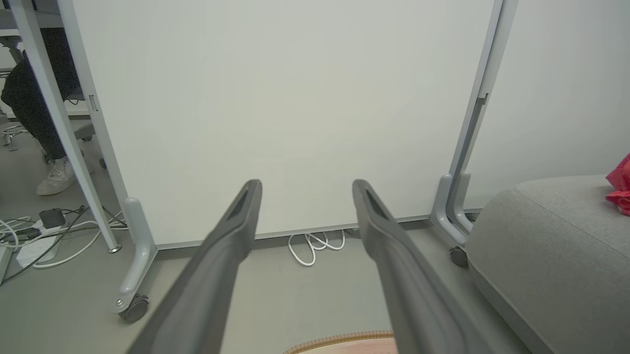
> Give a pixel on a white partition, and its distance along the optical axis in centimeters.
276,98, 59.2 centimetres
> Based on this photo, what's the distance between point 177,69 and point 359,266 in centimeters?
approx. 72.4 centimetres
